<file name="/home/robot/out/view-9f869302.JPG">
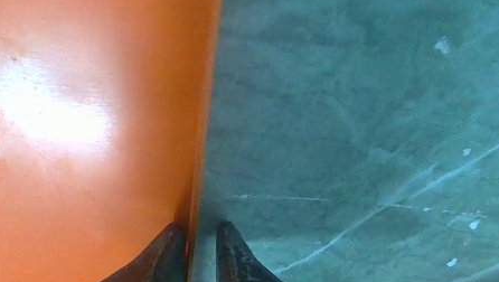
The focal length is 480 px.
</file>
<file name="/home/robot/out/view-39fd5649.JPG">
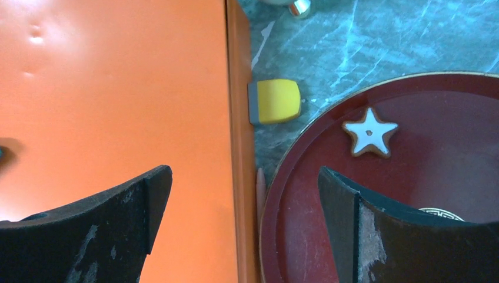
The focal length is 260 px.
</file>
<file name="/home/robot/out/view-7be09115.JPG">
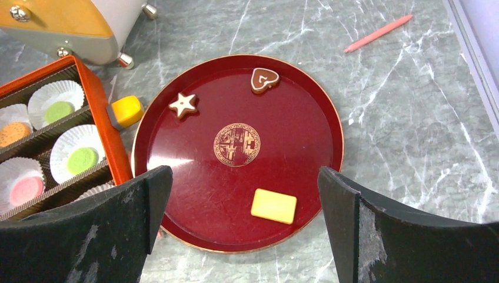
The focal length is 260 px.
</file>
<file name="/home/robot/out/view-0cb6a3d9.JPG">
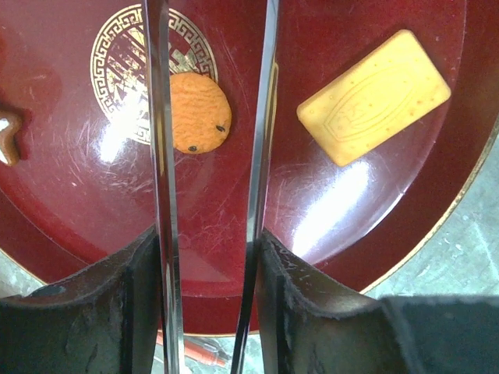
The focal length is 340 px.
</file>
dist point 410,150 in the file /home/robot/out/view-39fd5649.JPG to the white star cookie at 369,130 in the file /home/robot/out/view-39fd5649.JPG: 4.1 cm
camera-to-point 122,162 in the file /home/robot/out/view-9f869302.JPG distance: 13.8 cm
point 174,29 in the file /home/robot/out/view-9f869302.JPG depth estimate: 12.0 cm
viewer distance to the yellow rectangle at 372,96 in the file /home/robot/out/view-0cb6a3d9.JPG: 14.9 cm
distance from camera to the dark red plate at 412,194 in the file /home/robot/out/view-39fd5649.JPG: 22.9 cm
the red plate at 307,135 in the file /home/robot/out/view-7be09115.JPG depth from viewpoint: 37.7 cm
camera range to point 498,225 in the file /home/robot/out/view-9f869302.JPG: 15.2 cm
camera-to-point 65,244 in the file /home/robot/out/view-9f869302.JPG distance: 15.2 cm
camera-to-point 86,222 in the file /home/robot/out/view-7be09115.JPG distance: 7.5 cm
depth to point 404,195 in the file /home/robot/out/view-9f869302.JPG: 14.6 cm
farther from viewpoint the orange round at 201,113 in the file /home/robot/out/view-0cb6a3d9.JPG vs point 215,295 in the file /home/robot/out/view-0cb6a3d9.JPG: point 215,295 in the file /home/robot/out/view-0cb6a3d9.JPG
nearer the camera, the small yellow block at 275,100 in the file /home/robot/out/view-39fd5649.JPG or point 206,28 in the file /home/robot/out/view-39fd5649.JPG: point 206,28 in the file /home/robot/out/view-39fd5649.JPG
